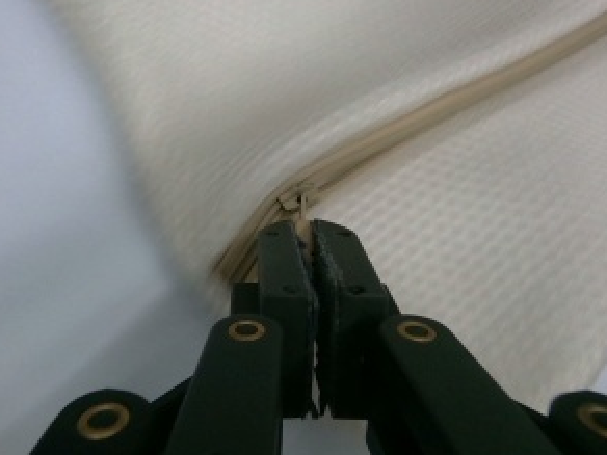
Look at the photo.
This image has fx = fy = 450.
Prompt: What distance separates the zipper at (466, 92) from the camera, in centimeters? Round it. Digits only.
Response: 17

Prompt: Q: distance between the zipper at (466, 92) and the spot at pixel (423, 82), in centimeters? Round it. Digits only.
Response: 2

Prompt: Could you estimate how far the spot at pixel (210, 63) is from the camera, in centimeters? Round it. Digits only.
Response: 15

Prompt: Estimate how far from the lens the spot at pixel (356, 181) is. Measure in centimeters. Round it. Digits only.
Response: 14

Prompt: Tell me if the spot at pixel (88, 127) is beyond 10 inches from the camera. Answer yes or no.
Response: No.

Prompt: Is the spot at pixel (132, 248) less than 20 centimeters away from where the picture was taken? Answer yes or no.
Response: Yes.

